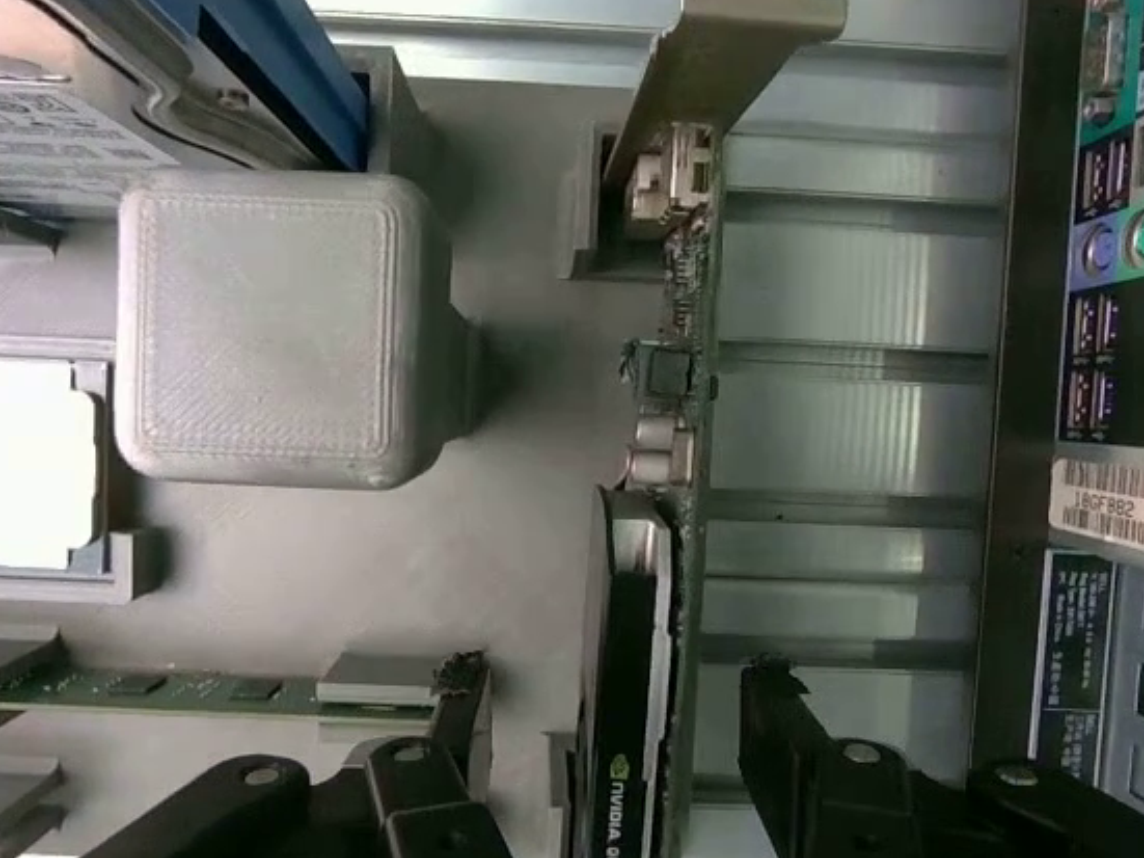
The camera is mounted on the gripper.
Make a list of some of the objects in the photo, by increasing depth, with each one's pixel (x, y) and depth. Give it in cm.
1. gray plastic block: [279, 329]; 7.2 cm
2. gray plastic block: [592, 244]; 17.2 cm
3. gray plastic block: [403, 142]; 18.1 cm
4. gray plastic block: [329, 732]; 19.1 cm
5. gray plastic block: [356, 678]; 19.7 cm

